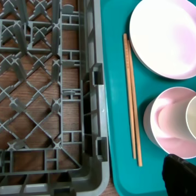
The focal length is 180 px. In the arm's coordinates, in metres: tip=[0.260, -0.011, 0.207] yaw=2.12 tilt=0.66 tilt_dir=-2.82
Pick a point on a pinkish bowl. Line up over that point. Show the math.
Pinkish bowl: at (166, 136)
Going straight down, the gripper lands at: (58, 141)
Error right in the image ≈ 0.191 m
Error up in the image ≈ 0.007 m
Image right, in the arm's axes = (cos(yaw), sin(yaw)) = (cos(2.12), sin(2.12)) = (-0.522, 0.853)
Image up, in the arm's axes = (-sin(yaw), cos(yaw)) = (-0.853, -0.522)
Move = error right · image right + error up · image up = 0.191 · (-0.522, 0.853) + 0.007 · (-0.853, -0.522) = (-0.106, 0.159) m
Target = tip + move = (0.260, -0.011) + (-0.106, 0.159) = (0.154, 0.148) m
Length of the move = √((-0.106)² + 0.159²) = 0.191 m
Lined up before moving (within 0.02 m)? 0.191 ≥ 0.02, so no
